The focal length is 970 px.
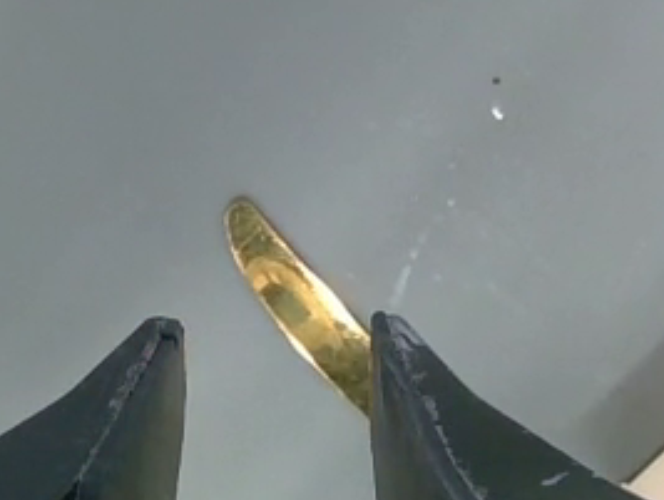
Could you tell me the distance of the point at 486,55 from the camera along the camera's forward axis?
277mm

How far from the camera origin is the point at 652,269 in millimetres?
315

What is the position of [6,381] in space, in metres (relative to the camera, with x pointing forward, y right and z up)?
(0.289, -0.099, -0.040)

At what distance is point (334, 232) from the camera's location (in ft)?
0.95

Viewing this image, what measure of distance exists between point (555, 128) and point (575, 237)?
37 mm

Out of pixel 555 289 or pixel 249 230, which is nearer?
pixel 249 230

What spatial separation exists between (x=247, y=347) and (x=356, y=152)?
0.07m

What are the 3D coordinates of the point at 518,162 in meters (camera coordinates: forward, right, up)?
(0.292, 0.055, 0.026)

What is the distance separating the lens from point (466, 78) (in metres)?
0.28

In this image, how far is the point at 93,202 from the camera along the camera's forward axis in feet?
0.89

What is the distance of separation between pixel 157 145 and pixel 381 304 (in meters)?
0.09

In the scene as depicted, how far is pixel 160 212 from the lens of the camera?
0.908ft

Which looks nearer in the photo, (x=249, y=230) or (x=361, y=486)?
(x=249, y=230)

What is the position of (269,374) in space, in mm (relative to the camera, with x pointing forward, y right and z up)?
(305, -20, -39)

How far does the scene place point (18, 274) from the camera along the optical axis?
27.7 centimetres

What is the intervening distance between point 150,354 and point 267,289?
17.1cm

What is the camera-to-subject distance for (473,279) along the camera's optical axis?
11.98 inches

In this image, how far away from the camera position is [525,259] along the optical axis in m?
0.30

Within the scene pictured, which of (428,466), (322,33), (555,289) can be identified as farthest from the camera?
(555,289)

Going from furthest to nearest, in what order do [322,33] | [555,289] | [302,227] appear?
[555,289]
[302,227]
[322,33]

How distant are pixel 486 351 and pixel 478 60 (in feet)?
0.31

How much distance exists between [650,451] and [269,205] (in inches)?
6.42

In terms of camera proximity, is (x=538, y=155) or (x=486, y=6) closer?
(x=486, y=6)
